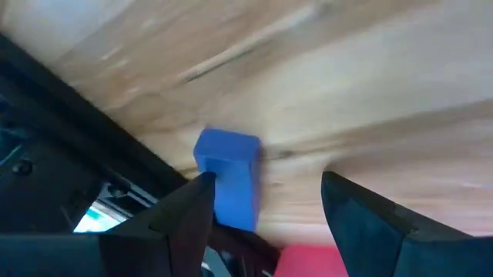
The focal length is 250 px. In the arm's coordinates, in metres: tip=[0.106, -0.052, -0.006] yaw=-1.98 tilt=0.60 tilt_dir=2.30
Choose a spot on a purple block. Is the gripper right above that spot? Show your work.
Purple block: pixel (229, 181)
Where the gripper would land: (275, 168)
Gap right in the picture ≈ -0.016 m
Gap up in the picture ≈ 0.005 m, after correcting for the viewing angle (in raw pixels, the point is below the landing spot)
Picture right, in the arm's axes = (cos(yaw), sin(yaw)) = (cos(-1.98), sin(-1.98)) = (-0.398, -0.917)
Picture up, in the arm's axes = (-sin(yaw), cos(yaw)) = (0.917, -0.398)
Move = gap right × picture right + gap up × picture up = -0.016 × (-0.398, -0.917) + 0.005 × (0.917, -0.398) = (0.011, 0.013) m
New position = tip + move = (0.106, -0.052) + (0.011, 0.013) = (0.117, -0.039) m
Distance to move = √(0.011² + 0.013²) = 0.017 m
Lined up (within 0.02 m)? 0.017 < 0.02, so yes
